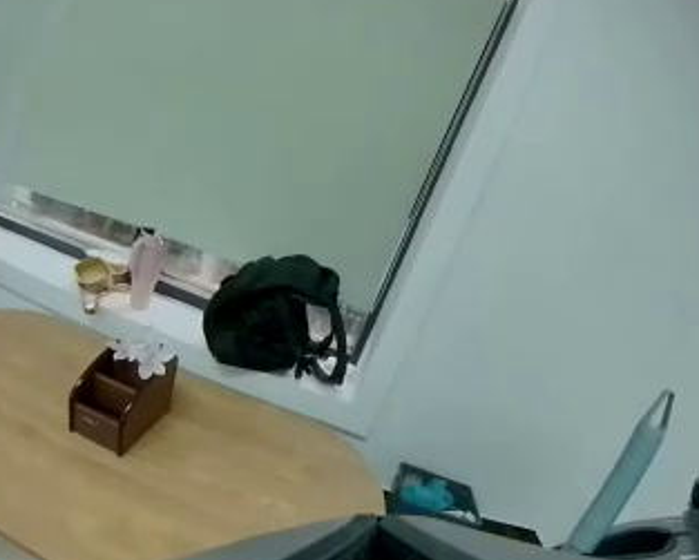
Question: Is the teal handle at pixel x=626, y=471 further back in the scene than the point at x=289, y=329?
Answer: no

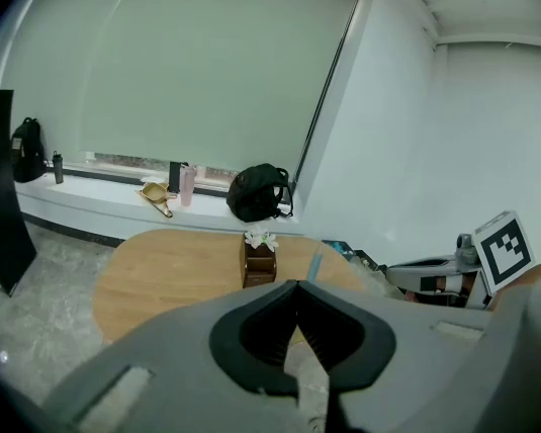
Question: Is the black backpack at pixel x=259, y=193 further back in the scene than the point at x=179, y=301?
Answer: yes

